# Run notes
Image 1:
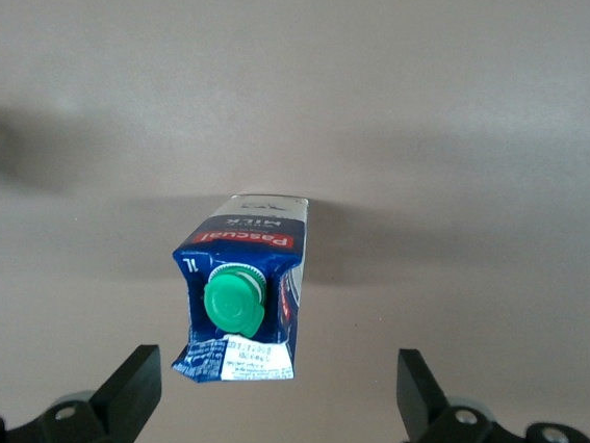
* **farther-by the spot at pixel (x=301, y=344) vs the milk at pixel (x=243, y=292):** 22.8 cm
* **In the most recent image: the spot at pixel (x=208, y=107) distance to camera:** 38.0 cm
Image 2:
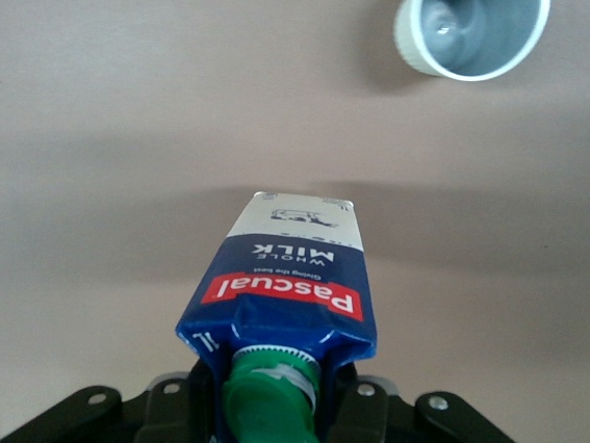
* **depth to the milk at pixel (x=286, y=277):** 14.8 cm
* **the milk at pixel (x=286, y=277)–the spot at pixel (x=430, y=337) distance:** 34.1 cm
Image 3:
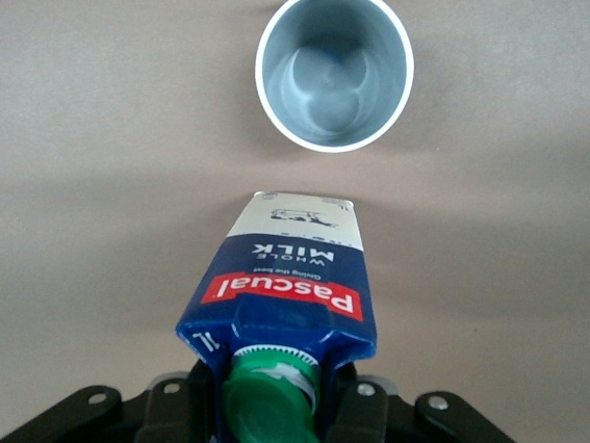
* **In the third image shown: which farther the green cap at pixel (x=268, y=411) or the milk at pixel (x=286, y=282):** the milk
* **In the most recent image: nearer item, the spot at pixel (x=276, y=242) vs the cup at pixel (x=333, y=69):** the spot at pixel (x=276, y=242)
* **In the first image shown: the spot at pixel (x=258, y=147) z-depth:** 38.7 cm
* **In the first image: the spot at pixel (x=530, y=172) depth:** 38.6 cm
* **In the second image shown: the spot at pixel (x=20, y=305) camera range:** 47.1 cm
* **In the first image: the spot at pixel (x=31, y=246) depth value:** 41.3 cm
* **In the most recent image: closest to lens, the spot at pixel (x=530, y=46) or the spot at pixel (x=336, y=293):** the spot at pixel (x=336, y=293)
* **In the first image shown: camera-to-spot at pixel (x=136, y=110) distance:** 38.2 cm
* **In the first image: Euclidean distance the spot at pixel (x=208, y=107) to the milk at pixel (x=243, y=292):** 23.5 cm
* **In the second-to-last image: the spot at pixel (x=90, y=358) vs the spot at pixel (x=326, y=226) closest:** the spot at pixel (x=326, y=226)
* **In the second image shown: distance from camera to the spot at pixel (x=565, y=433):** 46.2 cm
